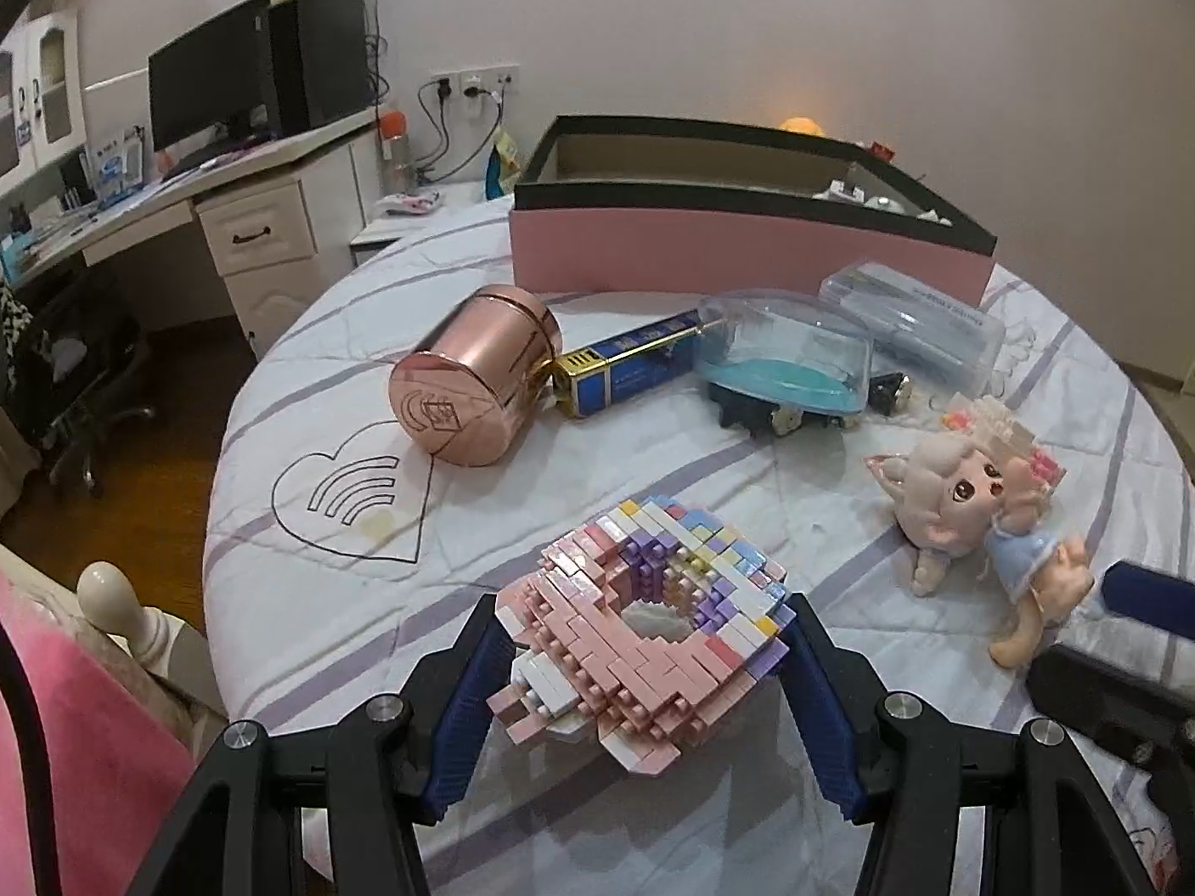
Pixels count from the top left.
Question: The pink brick model seen at (586,679) is how far from the camera? Measure in metres.
Answer: 0.086m

Question: Determine the length of the rose-gold canister seen at (468,386). Measure in metres.
Answer: 0.063m

Question: I'd like the distance from the camera to the rose-gold canister seen at (468,386). Measure in metres.
Answer: 0.145m

